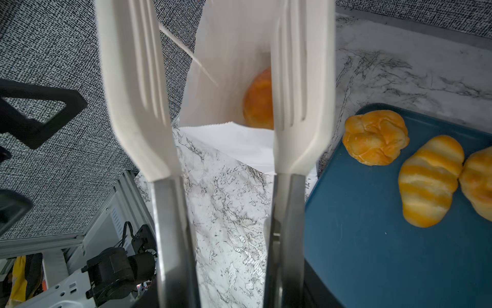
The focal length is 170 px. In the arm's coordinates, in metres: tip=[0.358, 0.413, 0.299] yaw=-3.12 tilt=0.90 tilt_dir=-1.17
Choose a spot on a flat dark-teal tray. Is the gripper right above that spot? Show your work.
Flat dark-teal tray: pixel (386, 253)
Where the gripper would land: (297, 222)
Gap right in the image ≈ 0.127 m
Gap up in the image ≈ -0.041 m
Image right, in the arm's axes = (cos(yaw), sin(yaw)) = (cos(-3.12), sin(-3.12)) = (-1.000, -0.022)
Image up, in the arm's axes = (-sin(yaw), cos(yaw)) = (0.022, -1.000)
Move = gap right × image right + gap up × image up = 0.127 × (-1.000, -0.022) + (-0.041) × (0.022, -1.000) = (-0.128, 0.038) m
Target = tip + move = (0.358, 0.413) + (-0.128, 0.038) = (0.230, 0.451) m
Length of the move = √((-0.128)² + 0.038²) = 0.134 m
Lined up (within 0.02 m)? 0.134 ≥ 0.02, so no
